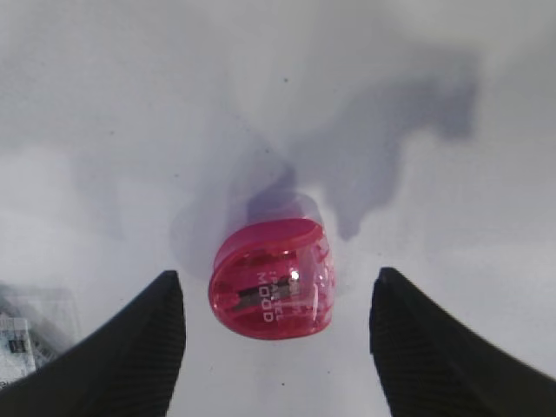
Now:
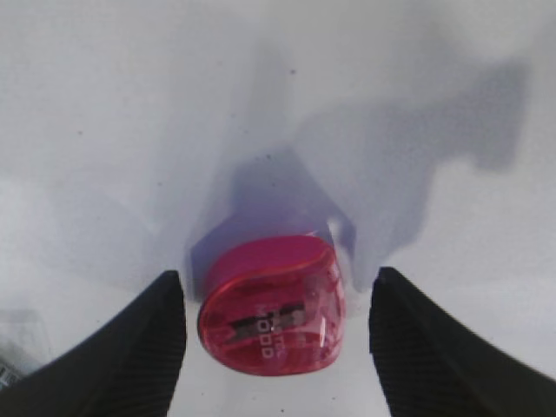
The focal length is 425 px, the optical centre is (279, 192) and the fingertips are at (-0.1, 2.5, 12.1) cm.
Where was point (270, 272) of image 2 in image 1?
[270, 246]
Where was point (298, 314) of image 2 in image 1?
[293, 282]
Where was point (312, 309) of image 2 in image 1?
[305, 279]
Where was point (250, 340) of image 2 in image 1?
[254, 308]
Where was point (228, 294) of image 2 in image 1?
[233, 265]
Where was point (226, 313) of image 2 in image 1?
[232, 283]
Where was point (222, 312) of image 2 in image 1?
[229, 282]
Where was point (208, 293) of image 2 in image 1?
[217, 264]
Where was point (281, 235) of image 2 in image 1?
[278, 219]
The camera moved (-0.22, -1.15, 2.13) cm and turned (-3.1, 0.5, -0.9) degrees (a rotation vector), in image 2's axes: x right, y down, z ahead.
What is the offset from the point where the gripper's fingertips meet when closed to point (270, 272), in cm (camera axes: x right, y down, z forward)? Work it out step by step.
Match in image 1: (270, 246)
Lens distortion: small
Without the rotation = (270, 246) rotated by (3.1, -0.5, 0.9) degrees = (266, 223)
Parallax in y = 223 - 272 = -49 px
Pixels from centre = 223 - 192 = 31 px
Depth = (focal length * move down - pixels from centre * move ahead) / parallax = (425 * (-1.15) - 31 * 2.13) / (-49) = (-488.75 - 66.03) / (-49) = -554.78 / (-49) = 11.3 cm
Right of the camera = (x - centre x) * depth / focal length = (270 - 279) * 11.3 / 425 = -0.2 cm
Down from the camera = (y - centre y) * depth / focal length = (272 - 192) * 11.3 / 425 = 2.1 cm
Offset = (right, down, depth) - fingertips = (-0.2, 2.1, 11.3) - (-0.1, 2.5, 12.1) = (-0.1, -0.4, -0.8) cm
Between the fingers? yes
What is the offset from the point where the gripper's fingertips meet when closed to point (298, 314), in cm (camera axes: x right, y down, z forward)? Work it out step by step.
Match in image 1: (293, 282)
Lens distortion: small
Without the rotation = (293, 282) rotated by (3.1, -0.5, 0.9) degrees = (288, 258)
Parallax in y = 258 - 314 = -56 px
Pixels from centre = 258 - 192 = 66 px
Depth = (focal length * move down - pixels from centre * move ahead) / parallax = (425 * (-1.15) - 66 * 2.13) / (-56) = (-488.75 - 140.58) / (-56) = -629.33 / (-56) = 11.2 cm
Right of the camera = (x - centre x) * depth / focal length = (298 - 279) * 11.2 / 425 = 0.5 cm
Down from the camera = (y - centre y) * depth / focal length = (314 - 192) * 11.2 / 425 = 3.2 cm
Offset = (right, down, depth) - fingertips = (0.5, 3.2, 11.2) - (-0.1, 2.5, 12.1) = (0.6, 0.7, -0.9) cm
Between the fingers? yes
